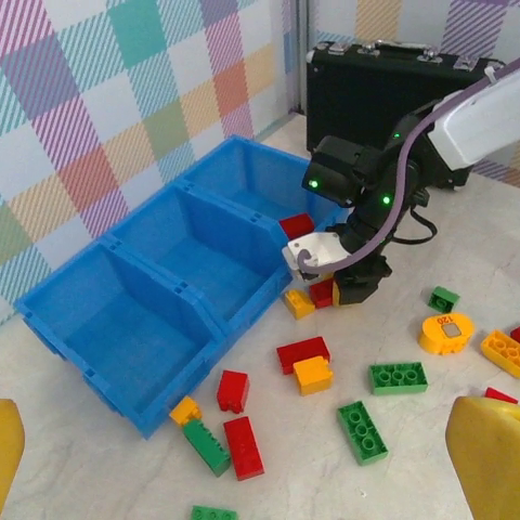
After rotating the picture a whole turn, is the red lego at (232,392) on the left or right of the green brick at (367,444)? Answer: Left
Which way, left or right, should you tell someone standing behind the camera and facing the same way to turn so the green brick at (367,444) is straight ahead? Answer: Right
